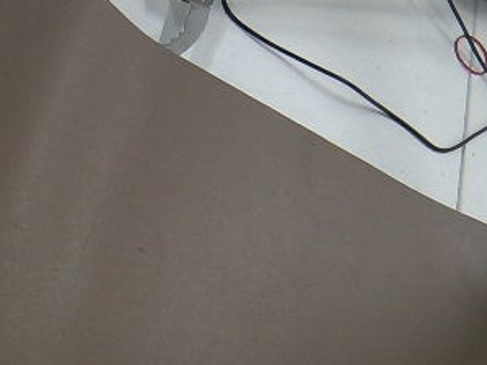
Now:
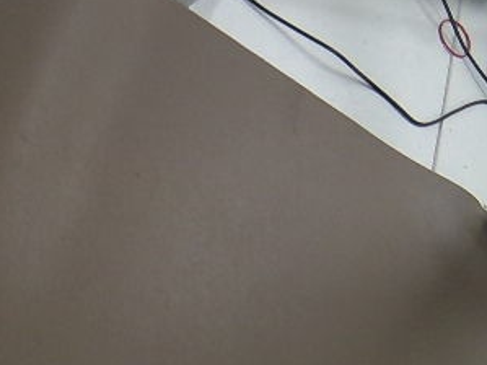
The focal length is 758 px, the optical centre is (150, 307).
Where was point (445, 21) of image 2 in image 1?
[460, 38]
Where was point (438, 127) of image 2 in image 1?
[461, 152]
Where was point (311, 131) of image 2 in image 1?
[328, 182]
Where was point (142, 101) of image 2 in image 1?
[143, 169]
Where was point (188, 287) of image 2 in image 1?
out of view
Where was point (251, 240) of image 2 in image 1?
[270, 310]
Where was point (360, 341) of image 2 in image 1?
out of view
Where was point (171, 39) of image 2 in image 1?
[172, 98]
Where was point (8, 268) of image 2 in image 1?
out of view
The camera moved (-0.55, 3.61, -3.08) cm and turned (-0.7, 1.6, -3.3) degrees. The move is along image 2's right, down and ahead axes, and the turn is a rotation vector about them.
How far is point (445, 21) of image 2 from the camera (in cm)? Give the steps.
In image 1: (460, 38)
Lens distortion: small
Without the rotation = (460, 38) rotated by (0.7, -1.6, 3.3) degrees = (452, 48)
Parallax in y = 48 - 21 = 27 px
Pixels from centre = 48 - 307 = -259 px
Depth = (focal length * move down - pixels from centre * move ahead) / parallax = (758 * 3.61 - (-259) * (-3.08)) / 27 = (2736.38 - 797.72) / 27 = 1938.66 / 27 = 71.8 cm
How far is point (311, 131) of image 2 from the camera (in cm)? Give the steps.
In image 1: (328, 182)
Lens distortion: small
Without the rotation = (328, 182) rotated by (0.7, -1.6, 3.3) degrees = (313, 183)
Parallax in y = 183 - 131 = 52 px
Pixels from centre = 183 - 307 = -124 px
Depth = (focal length * move down - pixels from centre * move ahead) / parallax = (758 * 3.61 - (-124) * (-3.08)) / 52 = (2736.38 - 381.92) / 52 = 2354.46 / 52 = 45.3 cm
